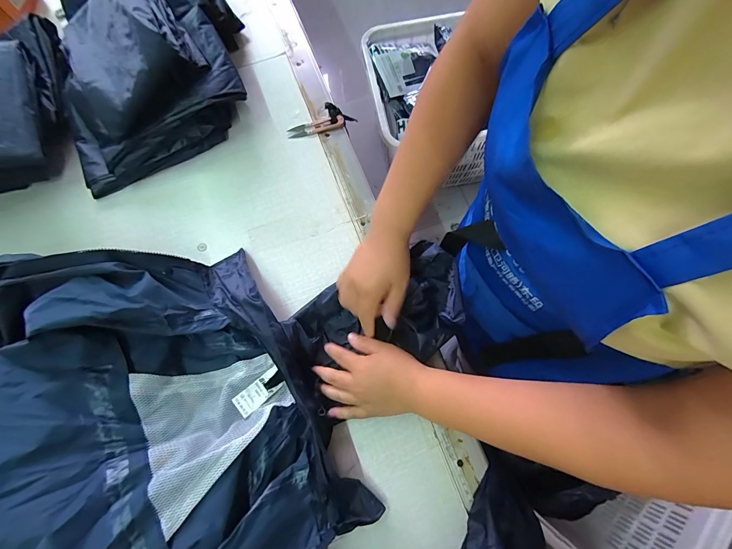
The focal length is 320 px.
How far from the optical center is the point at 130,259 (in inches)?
17.26

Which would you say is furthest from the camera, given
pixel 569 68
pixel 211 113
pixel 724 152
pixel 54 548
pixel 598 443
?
pixel 211 113

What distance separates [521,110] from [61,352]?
0.565 m

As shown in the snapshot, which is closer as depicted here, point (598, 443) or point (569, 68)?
point (569, 68)

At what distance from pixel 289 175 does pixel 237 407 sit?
0.376 metres

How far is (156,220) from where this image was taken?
54.2 cm

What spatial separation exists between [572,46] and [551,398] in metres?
0.282

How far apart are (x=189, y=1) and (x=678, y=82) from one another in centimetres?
71.3

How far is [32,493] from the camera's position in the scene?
0.343 metres

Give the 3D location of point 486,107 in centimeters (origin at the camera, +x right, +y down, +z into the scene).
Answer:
(12.7, -17.7, 34.2)

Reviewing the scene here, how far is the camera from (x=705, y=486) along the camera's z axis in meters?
0.204

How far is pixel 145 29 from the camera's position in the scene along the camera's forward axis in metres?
0.467

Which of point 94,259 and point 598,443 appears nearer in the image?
point 598,443

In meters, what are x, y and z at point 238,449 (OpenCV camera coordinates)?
(-0.152, 0.208, 0.383)

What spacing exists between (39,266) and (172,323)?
181 mm

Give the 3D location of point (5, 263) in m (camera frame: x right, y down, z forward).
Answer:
(-0.482, -0.015, 0.431)

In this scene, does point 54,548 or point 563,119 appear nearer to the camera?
point 563,119

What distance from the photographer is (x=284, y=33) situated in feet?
2.305

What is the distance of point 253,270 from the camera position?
0.514 m

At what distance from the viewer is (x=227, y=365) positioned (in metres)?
0.464

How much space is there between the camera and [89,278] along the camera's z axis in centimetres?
42.2

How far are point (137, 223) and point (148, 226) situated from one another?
0.021 m

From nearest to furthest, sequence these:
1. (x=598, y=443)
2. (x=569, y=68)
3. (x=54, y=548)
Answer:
(x=569, y=68)
(x=598, y=443)
(x=54, y=548)
